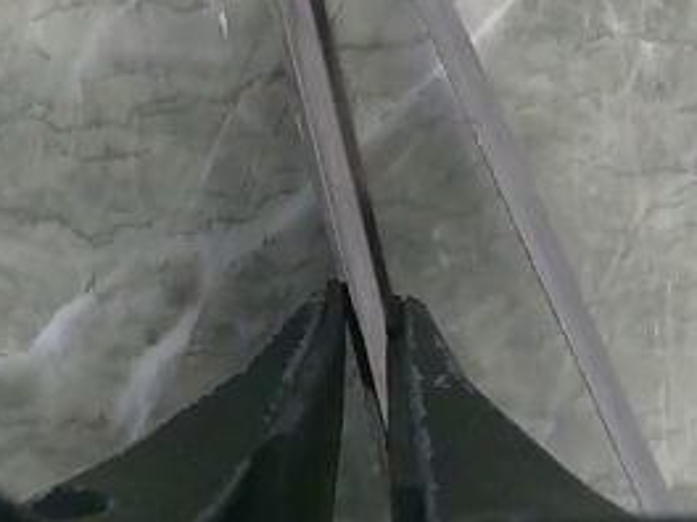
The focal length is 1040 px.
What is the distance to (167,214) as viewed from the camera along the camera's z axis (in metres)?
0.165

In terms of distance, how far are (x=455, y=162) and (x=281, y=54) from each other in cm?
3.6

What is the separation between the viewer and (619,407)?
0.193m

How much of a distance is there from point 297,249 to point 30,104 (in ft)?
0.155

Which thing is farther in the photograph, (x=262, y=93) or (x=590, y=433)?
(x=590, y=433)

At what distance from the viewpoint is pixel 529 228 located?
0.184 m

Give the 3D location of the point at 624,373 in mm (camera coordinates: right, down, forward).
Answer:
(52, 21, 193)

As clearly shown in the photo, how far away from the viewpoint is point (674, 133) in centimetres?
19.2

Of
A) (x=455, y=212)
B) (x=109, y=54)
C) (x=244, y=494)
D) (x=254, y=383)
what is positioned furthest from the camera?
(x=455, y=212)

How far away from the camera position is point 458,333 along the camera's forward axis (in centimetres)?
18.2

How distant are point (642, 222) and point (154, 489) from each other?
0.436 ft

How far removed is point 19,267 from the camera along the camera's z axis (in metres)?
0.159

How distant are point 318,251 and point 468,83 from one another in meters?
0.040

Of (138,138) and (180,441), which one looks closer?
(180,441)

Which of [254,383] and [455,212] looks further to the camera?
[455,212]

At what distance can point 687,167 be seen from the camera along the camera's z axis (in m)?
0.194

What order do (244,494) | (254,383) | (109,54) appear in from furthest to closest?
(109,54), (254,383), (244,494)

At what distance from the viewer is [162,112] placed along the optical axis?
6.41 inches

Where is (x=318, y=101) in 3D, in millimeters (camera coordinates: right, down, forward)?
(-5, -27, 170)

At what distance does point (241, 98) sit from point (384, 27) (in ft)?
0.090

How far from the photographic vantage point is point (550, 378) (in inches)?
7.42

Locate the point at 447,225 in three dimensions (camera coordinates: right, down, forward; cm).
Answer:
(1.7, -0.6, 17.9)

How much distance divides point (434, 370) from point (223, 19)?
7.9cm
